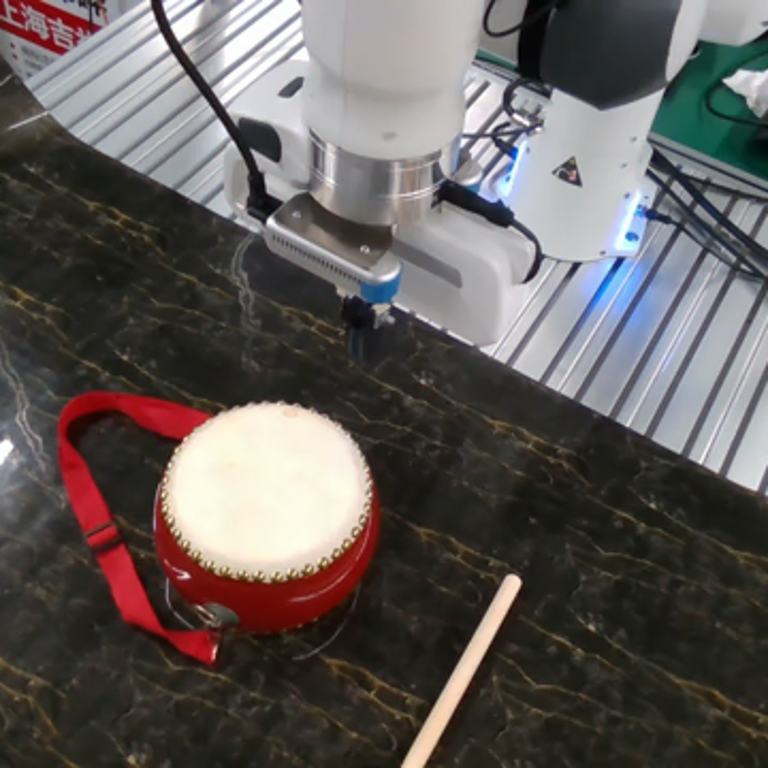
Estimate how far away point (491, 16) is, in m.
0.490
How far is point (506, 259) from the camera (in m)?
0.537
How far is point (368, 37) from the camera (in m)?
0.433
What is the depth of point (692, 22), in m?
0.472
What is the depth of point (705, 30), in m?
0.875
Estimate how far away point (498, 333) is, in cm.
57.1
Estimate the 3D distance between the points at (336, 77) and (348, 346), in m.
0.245
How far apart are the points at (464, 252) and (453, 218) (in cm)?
2.1
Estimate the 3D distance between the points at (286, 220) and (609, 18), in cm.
23.3
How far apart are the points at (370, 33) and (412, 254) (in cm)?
15.4
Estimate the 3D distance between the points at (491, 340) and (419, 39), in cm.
19.3
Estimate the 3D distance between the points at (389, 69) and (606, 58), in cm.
10.9
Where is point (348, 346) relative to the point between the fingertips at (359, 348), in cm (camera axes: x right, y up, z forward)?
-0.7, 0.1, -1.3
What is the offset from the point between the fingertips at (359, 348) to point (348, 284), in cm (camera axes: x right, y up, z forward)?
-0.4, 4.1, -4.8
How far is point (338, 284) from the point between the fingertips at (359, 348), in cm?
7.0
